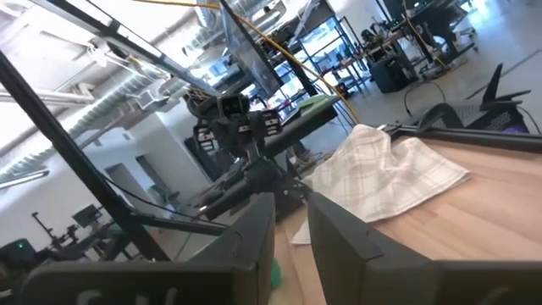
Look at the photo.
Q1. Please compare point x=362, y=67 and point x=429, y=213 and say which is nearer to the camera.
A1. point x=429, y=213

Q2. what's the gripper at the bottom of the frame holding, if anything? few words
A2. Nothing visible between the fingers

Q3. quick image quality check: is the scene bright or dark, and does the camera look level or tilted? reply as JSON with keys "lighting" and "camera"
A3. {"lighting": "bright", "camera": "tilted"}

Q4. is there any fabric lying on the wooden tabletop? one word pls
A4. Yes

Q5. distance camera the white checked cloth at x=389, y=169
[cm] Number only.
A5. 51.4

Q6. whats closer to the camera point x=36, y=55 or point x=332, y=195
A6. point x=332, y=195

